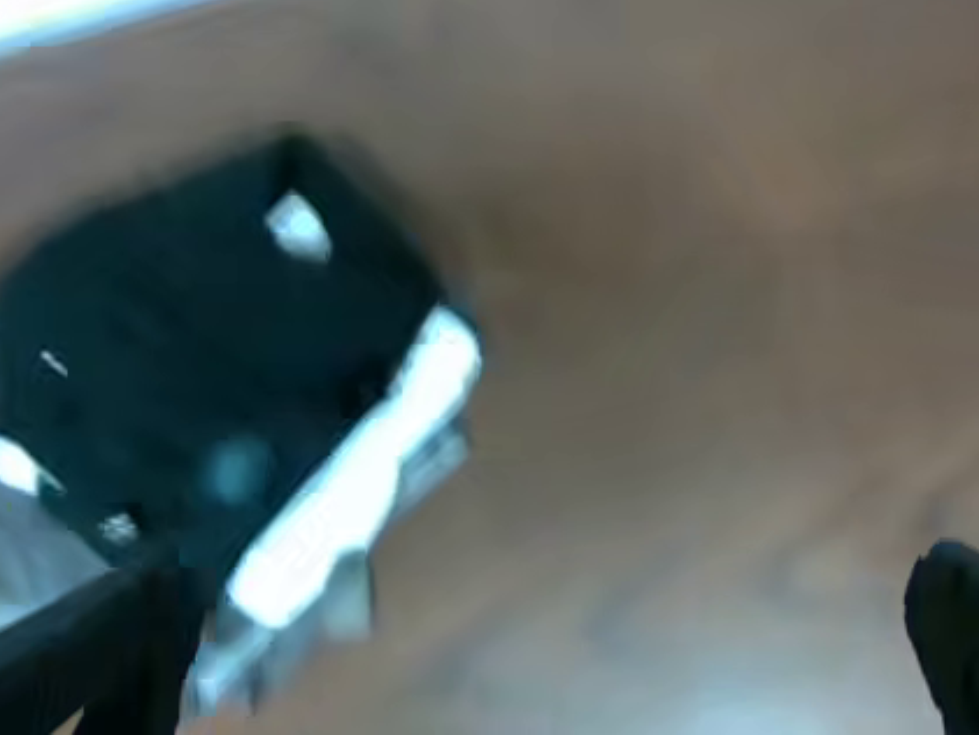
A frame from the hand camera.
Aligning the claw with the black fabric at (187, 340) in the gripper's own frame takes 18.6 centimetres left and 10.5 centimetres down.
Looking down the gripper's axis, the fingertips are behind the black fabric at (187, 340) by 26.5 centimetres.
